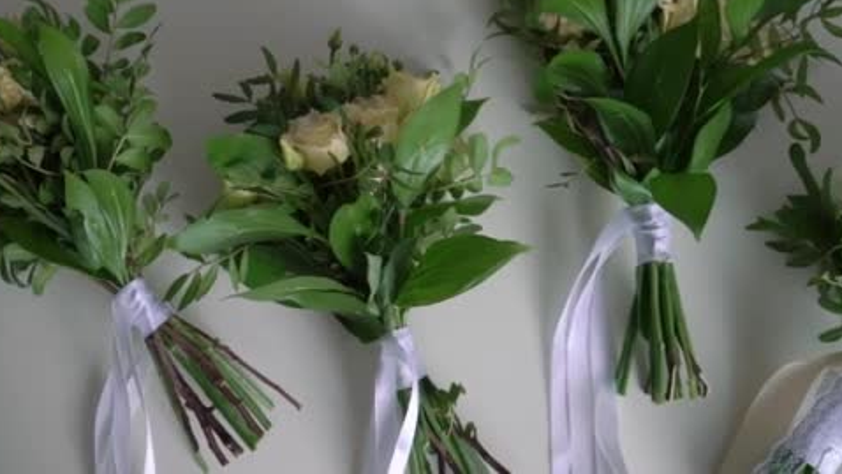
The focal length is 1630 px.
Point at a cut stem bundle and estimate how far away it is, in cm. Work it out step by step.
Position in the image: (661, 337)
Opposite edges: (650, 261), (670, 399)
Size in the image = sqrt((670 - 650)^2 + (399 - 261)^2) = 139 px
Real size ≈ 10.3 cm
Depth = focal length * real size / size in the image = 1630 * 10.3 / 139 = 120.8 cm
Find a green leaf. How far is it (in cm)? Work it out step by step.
Position in the image: (238, 229)
Opposite edges: (175, 240), (305, 226)
Size in the image = sqrt((305 - 175)^2 + (240 - 226)^2) = 131 px
Real size ≈ 9.1 cm
Depth = focal length * real size / size in the image = 1630 * 9.1 / 131 = 113.2 cm
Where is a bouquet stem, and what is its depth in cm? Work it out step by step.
Position in the image: (212, 390)
Opposite edges: (161, 326), (256, 444)
Size in the image = sqrt((256 - 161)^2 + (444 - 326)^2) = 151 px
Real size ≈ 11.2 cm
Depth = focal length * real size / size in the image = 1630 * 11.2 / 151 = 120.9 cm
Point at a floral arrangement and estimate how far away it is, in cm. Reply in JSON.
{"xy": [664, 81], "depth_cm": 116.7}
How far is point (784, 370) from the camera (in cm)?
120.7
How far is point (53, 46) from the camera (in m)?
1.129
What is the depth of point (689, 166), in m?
1.192
